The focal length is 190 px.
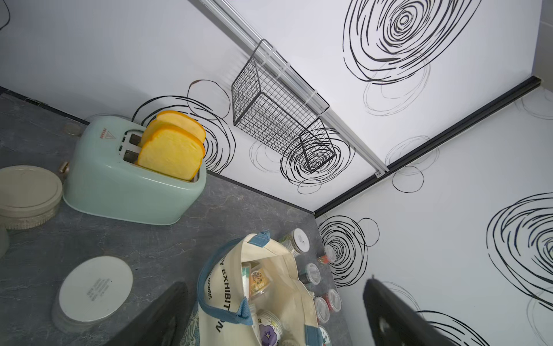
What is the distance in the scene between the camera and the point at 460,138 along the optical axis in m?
0.743

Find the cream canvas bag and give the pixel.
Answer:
[277, 263]

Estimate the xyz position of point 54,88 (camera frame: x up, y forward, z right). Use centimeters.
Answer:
(18.9, 45.2, -51.6)

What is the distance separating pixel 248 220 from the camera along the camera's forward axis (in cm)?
70.3

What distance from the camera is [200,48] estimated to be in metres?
0.452

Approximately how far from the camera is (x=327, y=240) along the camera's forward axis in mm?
1025

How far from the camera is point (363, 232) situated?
0.901 m

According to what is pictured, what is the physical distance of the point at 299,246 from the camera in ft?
2.216

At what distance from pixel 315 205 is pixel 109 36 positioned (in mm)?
973

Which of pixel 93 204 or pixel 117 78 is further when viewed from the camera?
pixel 117 78

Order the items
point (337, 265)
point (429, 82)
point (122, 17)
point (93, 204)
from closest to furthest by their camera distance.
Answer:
point (93, 204) < point (122, 17) < point (429, 82) < point (337, 265)

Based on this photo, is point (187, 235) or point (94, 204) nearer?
point (94, 204)

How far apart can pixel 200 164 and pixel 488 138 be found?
38.00 inches

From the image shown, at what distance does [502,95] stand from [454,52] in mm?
333

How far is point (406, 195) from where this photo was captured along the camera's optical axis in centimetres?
81.7

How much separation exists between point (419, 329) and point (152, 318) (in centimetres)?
8.9

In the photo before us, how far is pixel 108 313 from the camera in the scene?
0.915 feet

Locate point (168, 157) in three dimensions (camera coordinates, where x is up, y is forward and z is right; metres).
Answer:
(0.032, 0.378, -0.207)
